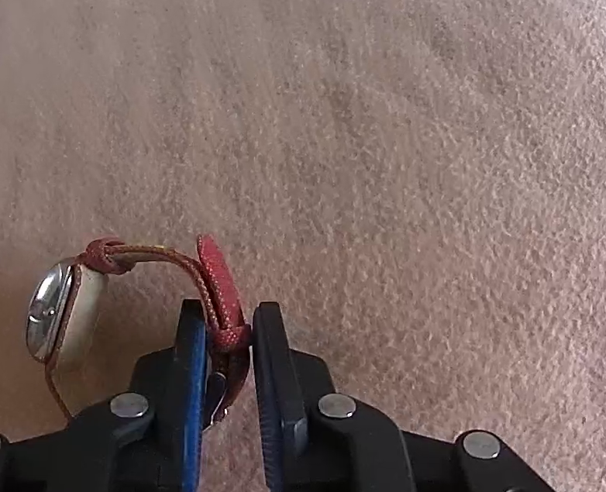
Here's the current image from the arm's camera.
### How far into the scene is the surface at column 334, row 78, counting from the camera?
Approximately 17.0 centimeters.

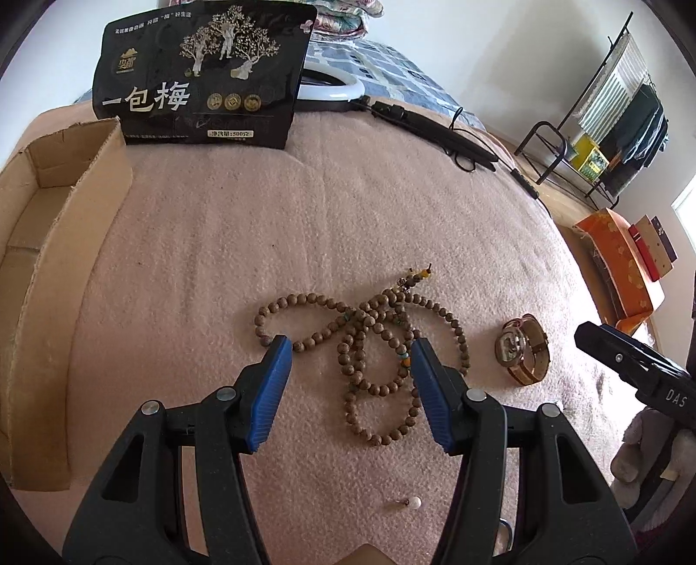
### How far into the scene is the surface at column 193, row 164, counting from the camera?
Approximately 20.2 centimeters.

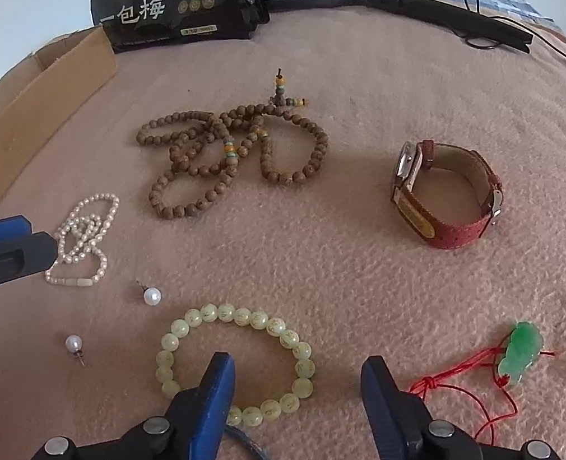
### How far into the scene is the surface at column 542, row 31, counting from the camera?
Approximately 34.5 centimeters.

